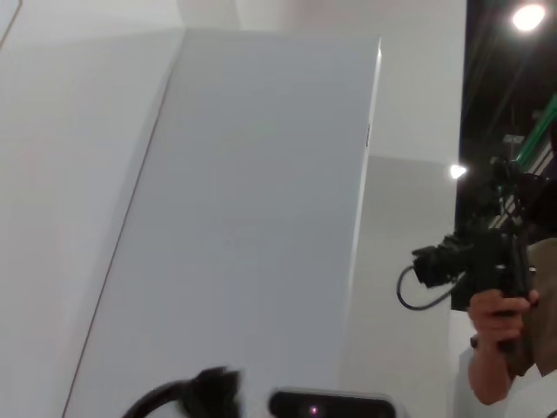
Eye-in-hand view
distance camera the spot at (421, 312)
166.5 cm
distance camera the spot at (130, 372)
82.6 cm
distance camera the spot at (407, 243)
177.6 cm
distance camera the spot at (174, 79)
105.5 cm
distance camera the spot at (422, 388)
156.3 cm
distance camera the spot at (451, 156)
191.1 cm
